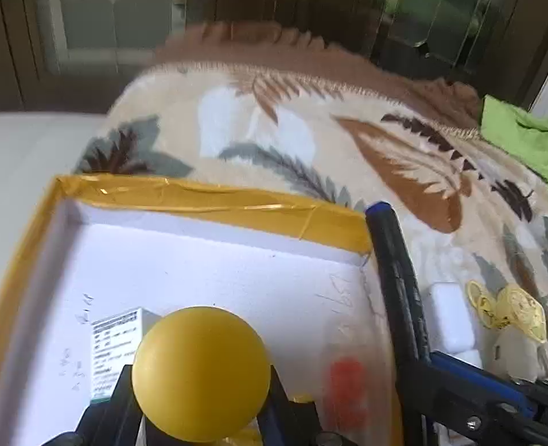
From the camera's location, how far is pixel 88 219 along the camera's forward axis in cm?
21.7

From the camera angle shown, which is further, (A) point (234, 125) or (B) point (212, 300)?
(A) point (234, 125)

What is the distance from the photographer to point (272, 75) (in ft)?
1.373

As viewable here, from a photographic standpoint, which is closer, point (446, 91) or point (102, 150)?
point (102, 150)

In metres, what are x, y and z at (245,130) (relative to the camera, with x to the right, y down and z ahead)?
(-0.024, -0.088, 0.328)

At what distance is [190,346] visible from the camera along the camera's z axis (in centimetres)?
8.7

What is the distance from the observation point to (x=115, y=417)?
3.00 inches

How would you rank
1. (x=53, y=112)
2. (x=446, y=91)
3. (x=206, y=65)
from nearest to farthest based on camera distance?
1. (x=206, y=65)
2. (x=446, y=91)
3. (x=53, y=112)

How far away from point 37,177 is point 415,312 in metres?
0.989

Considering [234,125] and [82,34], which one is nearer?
[234,125]

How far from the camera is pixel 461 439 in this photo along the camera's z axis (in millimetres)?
183

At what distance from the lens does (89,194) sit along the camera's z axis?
0.205 metres

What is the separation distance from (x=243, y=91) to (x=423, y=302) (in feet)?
0.907

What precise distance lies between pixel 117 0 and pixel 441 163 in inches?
36.23

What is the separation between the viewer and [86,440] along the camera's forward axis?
0.065 metres

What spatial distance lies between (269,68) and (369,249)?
0.975 ft

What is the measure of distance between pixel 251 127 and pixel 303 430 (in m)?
0.291

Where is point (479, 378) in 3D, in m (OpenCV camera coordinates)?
(0.087, 0.057, 0.117)

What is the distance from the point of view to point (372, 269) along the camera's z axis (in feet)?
0.786

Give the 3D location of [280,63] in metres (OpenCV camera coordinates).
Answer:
(0.017, -0.216, 0.449)

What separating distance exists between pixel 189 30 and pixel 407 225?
0.431 meters

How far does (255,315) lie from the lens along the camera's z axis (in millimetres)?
209

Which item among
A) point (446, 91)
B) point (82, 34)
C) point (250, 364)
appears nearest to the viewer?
point (250, 364)
